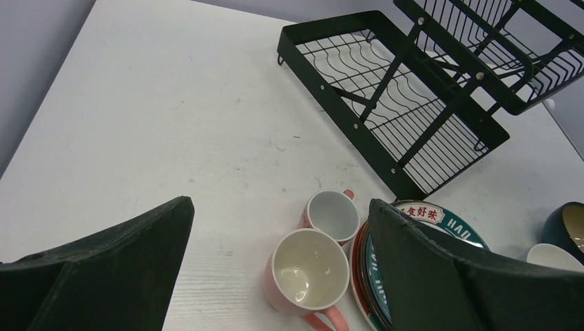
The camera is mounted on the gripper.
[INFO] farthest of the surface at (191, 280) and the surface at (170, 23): surface at (170, 23)
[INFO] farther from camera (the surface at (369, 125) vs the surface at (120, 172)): surface at (369, 125)
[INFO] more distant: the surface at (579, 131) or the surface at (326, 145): surface at (579, 131)
